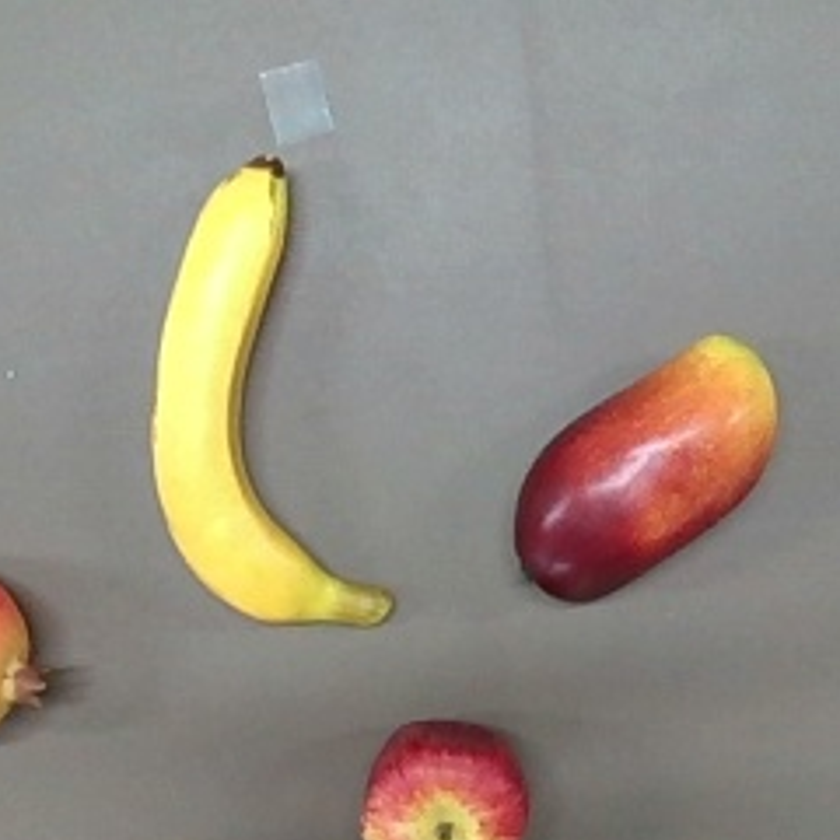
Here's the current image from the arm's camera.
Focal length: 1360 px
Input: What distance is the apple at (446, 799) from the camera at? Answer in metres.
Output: Around 0.523 m.
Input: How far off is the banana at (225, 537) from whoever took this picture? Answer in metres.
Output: Somewhere near 0.540 m.
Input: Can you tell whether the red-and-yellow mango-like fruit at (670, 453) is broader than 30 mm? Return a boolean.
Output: True
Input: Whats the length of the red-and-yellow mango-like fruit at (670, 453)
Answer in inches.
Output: around 4.5 in
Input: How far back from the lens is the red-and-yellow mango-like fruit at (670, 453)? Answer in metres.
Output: Its depth is about 0.503 m.
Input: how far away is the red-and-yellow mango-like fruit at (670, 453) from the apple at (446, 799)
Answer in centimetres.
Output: It's about 15.7 cm.
